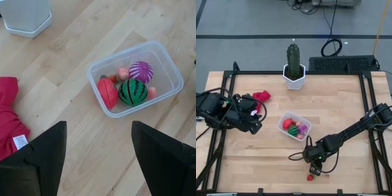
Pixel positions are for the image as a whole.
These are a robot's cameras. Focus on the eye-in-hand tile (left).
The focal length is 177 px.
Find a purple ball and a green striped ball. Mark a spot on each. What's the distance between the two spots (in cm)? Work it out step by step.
Purple ball: at (141, 71), depth ≈ 39.5 cm
Green striped ball: at (133, 91), depth ≈ 36.5 cm
Offset across the image ≈ 5.5 cm
Depth offset = 39.5 - 36.5 = 3.0 cm
Total distance = √(offset across the image² + depth offset²) = √(5.5² + 3.0²) = 6.3 cm
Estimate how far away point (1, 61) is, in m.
0.439
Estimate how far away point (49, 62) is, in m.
0.443
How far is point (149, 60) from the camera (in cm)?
41.2
